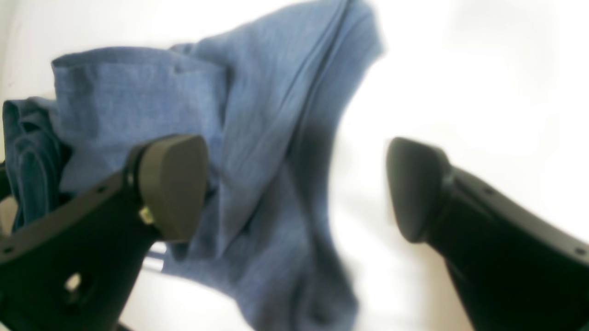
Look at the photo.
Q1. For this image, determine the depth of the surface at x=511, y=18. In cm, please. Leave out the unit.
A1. 12

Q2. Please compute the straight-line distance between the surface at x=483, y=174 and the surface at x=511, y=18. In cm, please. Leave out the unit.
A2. 7

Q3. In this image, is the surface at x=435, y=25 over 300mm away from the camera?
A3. No.

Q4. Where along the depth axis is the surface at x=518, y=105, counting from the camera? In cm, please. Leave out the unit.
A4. 11

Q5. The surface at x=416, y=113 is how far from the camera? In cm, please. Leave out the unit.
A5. 13

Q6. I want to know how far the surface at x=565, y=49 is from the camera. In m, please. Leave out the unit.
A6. 0.11

